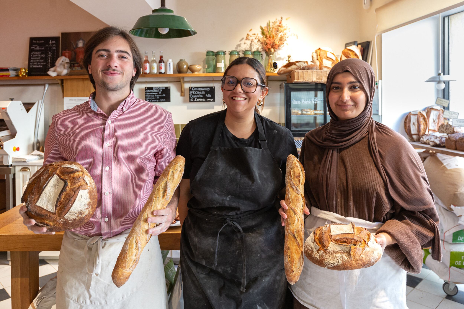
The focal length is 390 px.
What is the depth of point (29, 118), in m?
3.252
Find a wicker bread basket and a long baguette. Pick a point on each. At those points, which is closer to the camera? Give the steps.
Wicker bread basket: at (307, 76), depth ≈ 317.4 cm
Long baguette: at (142, 223), depth ≈ 111.6 cm
Comparison: 111.6 < 317.4
Closer: long baguette
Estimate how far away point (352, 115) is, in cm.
125.5
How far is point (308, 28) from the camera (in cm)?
360.0
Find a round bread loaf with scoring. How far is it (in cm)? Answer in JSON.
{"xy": [342, 247], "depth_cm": 105.6}
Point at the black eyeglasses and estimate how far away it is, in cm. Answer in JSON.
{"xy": [243, 83], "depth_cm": 131.8}
